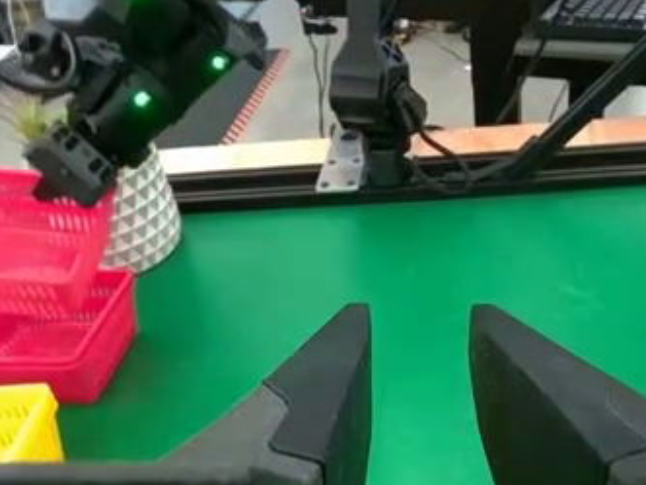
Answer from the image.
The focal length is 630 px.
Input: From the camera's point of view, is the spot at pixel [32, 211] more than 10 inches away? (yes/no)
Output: Yes.
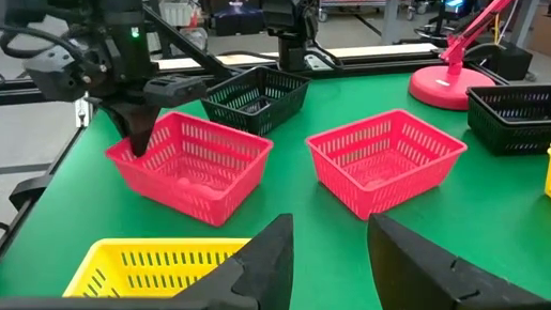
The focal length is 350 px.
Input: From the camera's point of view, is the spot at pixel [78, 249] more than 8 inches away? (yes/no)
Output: Yes.
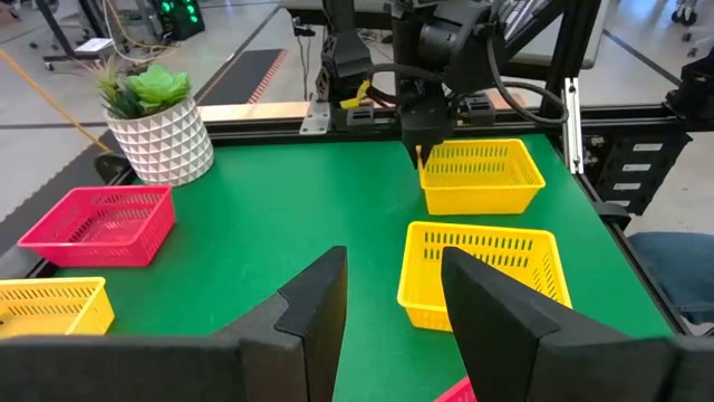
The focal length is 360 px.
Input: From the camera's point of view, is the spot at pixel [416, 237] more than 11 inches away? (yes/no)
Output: Yes.
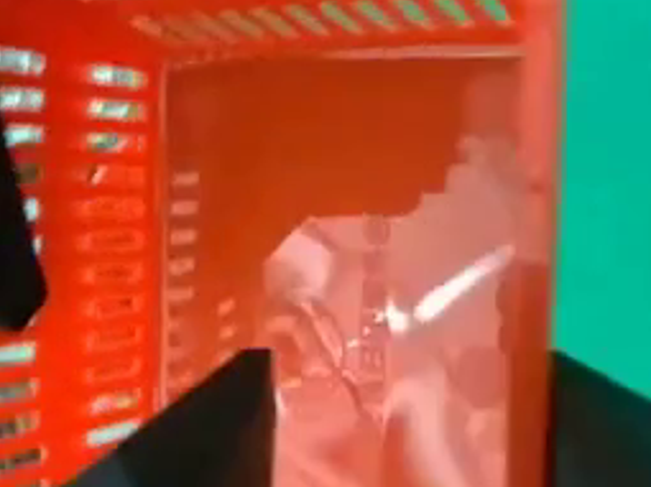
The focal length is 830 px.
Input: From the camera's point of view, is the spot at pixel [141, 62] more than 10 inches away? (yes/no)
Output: No.
